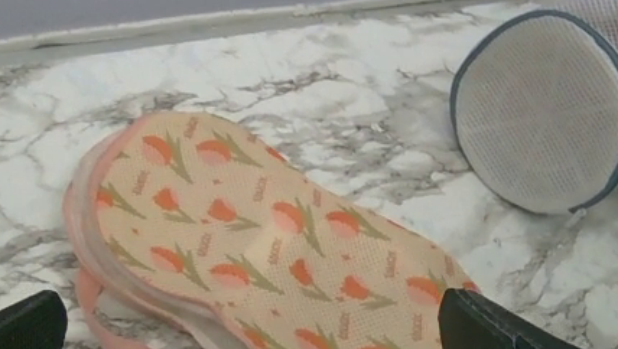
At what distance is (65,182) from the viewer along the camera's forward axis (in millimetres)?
505

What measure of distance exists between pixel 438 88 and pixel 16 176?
0.401m

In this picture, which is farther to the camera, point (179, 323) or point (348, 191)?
point (348, 191)

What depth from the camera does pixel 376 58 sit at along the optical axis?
652 mm

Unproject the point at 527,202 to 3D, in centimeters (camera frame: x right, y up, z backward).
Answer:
(18.7, -2.5, -54.3)

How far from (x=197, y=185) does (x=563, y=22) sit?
0.307m

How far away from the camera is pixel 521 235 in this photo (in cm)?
54.4

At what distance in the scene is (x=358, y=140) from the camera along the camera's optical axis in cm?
58.1

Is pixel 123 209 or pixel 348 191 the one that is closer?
pixel 123 209

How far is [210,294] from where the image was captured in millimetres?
424

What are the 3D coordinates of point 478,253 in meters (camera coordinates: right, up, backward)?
(0.141, -0.066, -0.526)

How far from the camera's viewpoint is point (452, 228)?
0.537 meters

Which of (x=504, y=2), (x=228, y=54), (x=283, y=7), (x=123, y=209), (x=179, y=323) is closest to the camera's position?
(x=179, y=323)

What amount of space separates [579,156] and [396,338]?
20.4 centimetres

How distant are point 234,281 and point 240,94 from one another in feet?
0.706

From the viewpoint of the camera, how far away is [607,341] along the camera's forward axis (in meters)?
0.496

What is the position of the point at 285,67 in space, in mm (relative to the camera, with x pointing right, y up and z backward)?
(-24, 104, -624)

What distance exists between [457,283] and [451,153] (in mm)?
154

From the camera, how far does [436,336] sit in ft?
1.451

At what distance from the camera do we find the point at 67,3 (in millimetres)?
596

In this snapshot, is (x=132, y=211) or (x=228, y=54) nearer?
(x=132, y=211)

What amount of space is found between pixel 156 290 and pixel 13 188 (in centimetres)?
17.3

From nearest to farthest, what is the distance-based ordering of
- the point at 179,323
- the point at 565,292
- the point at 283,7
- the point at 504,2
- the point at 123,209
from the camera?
the point at 179,323, the point at 123,209, the point at 565,292, the point at 283,7, the point at 504,2
